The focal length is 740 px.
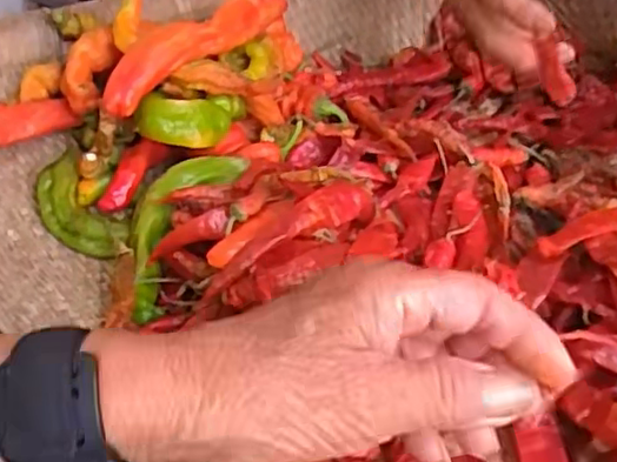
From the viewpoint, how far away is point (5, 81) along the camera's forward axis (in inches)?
19.49

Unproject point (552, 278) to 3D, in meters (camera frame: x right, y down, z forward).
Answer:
(0.126, 0.022, 0.429)

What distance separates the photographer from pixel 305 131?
520mm

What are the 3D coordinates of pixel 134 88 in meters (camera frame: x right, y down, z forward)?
(-0.106, -0.087, 0.433)

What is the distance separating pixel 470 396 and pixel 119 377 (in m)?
0.114

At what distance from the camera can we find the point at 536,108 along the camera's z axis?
0.579 metres

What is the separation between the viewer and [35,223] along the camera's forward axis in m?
0.452

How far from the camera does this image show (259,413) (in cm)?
23.7

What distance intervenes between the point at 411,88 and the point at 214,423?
410 mm

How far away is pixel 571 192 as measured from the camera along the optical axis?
0.509 meters

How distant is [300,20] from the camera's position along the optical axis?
2.012ft

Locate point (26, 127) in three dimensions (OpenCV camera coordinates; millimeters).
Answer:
(-184, -67, 458)

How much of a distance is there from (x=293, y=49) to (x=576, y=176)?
0.663 feet

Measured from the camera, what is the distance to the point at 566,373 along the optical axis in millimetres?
280

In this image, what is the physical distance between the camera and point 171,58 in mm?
439
